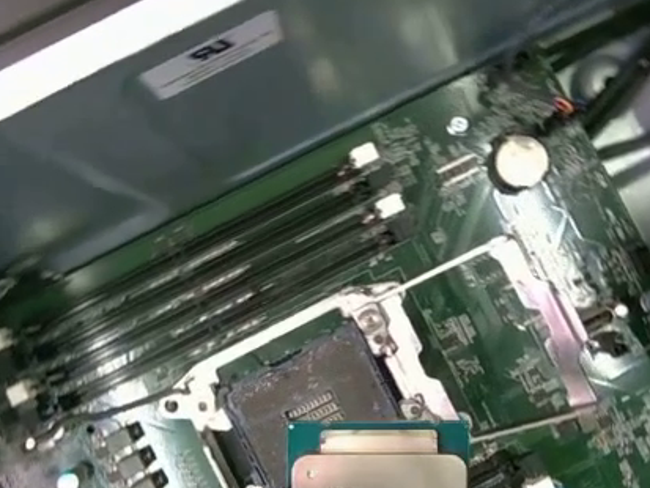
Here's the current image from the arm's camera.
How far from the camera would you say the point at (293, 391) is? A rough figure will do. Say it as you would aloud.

Twenty-three centimetres.

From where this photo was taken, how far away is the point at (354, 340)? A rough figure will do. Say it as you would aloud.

Twenty-three centimetres.

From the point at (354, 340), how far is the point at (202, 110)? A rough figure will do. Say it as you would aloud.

Eleven centimetres.

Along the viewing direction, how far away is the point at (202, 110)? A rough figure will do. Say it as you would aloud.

Sixteen centimetres.

